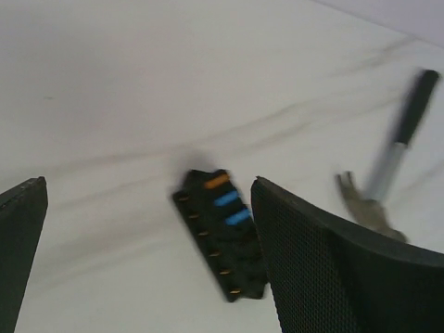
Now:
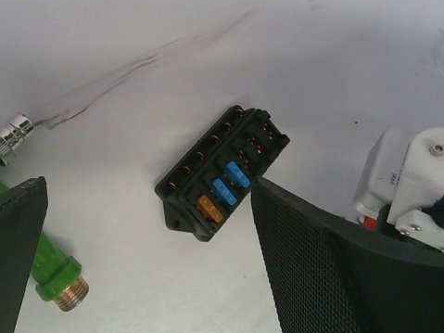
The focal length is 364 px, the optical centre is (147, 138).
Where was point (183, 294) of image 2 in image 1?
out of view
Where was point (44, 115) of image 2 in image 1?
out of view
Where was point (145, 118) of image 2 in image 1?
out of view
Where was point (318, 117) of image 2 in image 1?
out of view
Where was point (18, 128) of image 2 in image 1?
out of view
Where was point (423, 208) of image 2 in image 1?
out of view
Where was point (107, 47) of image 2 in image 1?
out of view
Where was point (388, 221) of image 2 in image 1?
out of view
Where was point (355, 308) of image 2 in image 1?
on the gripper
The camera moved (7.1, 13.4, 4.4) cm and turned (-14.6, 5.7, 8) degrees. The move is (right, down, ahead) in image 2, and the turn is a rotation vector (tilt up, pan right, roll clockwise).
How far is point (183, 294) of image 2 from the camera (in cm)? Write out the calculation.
Match in image 1: out of view, so can't triangulate
Depth ~ 24.5 cm
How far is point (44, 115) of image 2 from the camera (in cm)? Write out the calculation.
Match in image 1: out of view, so can't triangulate
Depth ~ 23.2 cm
